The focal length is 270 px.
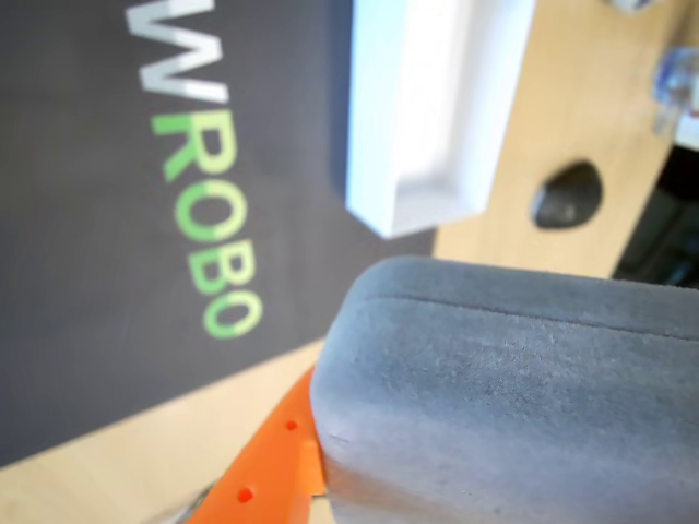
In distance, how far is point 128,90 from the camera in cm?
15.7

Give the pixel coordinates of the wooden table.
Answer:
(568, 98)

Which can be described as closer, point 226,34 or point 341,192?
point 226,34

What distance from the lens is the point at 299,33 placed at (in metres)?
0.176

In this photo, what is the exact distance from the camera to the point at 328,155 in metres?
0.220

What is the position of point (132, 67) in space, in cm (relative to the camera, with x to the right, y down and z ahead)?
(-12.1, -11.3, 15.3)

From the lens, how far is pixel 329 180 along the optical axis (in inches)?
9.08

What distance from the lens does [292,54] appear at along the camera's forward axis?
0.179 m

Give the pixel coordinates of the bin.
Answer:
[382,153]

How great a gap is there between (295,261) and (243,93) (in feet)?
0.451

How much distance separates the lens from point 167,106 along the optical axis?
16.7 centimetres

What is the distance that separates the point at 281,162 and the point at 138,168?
0.310 feet

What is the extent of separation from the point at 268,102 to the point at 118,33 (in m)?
0.085

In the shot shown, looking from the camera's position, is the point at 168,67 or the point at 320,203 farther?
the point at 320,203

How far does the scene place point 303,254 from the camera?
255 millimetres

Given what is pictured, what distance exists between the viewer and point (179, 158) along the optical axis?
0.182 metres

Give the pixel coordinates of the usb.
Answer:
[513, 405]

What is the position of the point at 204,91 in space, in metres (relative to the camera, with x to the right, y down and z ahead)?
(-0.087, -0.109, 0.171)

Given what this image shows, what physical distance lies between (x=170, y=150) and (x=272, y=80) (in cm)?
8.3
